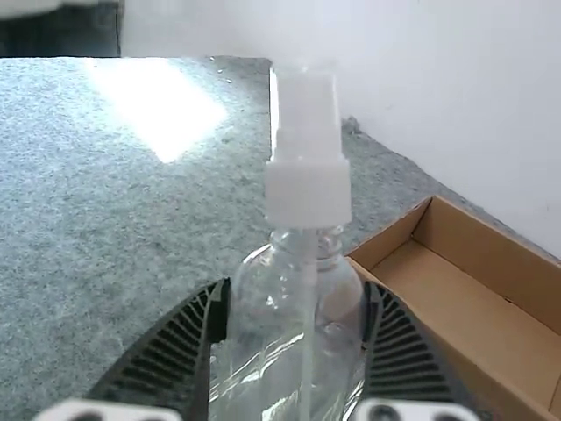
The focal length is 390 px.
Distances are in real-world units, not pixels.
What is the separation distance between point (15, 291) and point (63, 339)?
50mm

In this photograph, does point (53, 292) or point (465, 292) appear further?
point (465, 292)

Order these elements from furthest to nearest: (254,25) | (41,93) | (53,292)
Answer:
(254,25)
(41,93)
(53,292)

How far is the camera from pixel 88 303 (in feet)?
0.822

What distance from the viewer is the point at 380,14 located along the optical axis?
1.822ft

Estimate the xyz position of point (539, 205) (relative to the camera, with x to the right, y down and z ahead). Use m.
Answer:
(0.298, -0.007, 0.471)

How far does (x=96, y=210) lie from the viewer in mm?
321

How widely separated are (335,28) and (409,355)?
0.614 m

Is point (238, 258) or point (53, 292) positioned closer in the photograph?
point (53, 292)

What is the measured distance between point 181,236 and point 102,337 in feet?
0.339

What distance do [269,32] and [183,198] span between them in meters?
0.480

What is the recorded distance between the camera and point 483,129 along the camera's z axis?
1.626ft

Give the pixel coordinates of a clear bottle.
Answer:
(294,317)

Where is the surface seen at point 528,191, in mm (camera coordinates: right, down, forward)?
(287, -24, 476)

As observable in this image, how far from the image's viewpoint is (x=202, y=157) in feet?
1.390

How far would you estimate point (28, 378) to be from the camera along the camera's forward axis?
0.208 m

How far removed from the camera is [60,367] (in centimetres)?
21.7

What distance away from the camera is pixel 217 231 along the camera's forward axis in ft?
1.108
